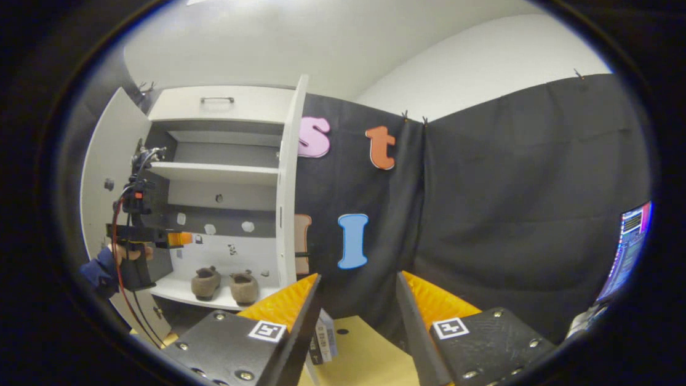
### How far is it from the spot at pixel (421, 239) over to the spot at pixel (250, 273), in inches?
About 39.0 inches, straight-line.

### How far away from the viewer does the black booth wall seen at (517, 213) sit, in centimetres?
It's roughly 63.9 centimetres from the lens.

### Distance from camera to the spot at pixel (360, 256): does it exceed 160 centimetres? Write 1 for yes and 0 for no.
0

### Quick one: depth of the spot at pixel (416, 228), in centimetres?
Around 116.2 centimetres.

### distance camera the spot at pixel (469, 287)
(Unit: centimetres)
It's roughly 77.9 centimetres from the lens.

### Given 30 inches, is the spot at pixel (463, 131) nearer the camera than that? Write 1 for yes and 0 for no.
0

